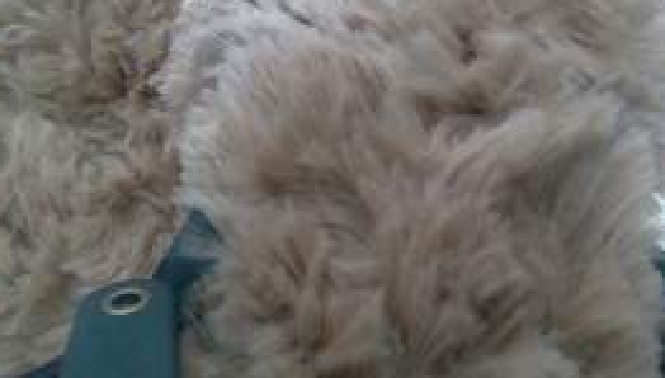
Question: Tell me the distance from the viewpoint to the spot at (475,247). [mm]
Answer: 66 mm

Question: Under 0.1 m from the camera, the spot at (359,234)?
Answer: yes

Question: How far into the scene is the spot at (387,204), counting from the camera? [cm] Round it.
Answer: 7 cm

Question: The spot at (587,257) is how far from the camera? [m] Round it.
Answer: 0.07 m

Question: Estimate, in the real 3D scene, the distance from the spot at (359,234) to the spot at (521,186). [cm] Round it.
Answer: 2 cm

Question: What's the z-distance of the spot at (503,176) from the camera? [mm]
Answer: 66 mm

